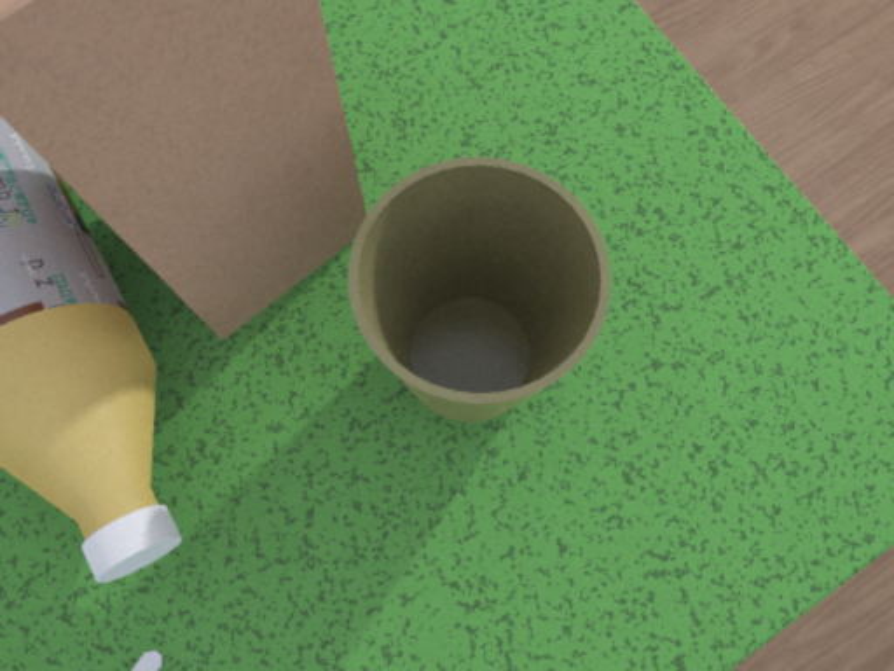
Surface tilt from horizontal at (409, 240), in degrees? Approx. 83°.
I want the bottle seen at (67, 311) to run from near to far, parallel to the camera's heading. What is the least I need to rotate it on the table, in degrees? Approx. 31°.
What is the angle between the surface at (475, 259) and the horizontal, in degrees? Approx. 83°.
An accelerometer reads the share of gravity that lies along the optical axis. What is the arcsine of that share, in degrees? Approx. 73°.
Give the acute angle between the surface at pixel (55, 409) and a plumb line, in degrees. Approx. 63°.
